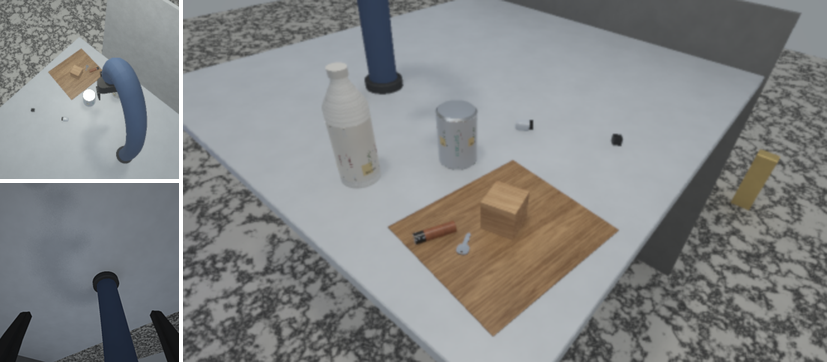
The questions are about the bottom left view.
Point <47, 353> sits 837 millimeters from the camera.
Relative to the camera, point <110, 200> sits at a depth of 313 millimeters.
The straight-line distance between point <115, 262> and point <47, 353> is 788 millimeters.
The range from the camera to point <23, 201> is 307 millimeters.
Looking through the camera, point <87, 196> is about 306 millimeters away.
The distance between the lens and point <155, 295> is 529 millimeters.
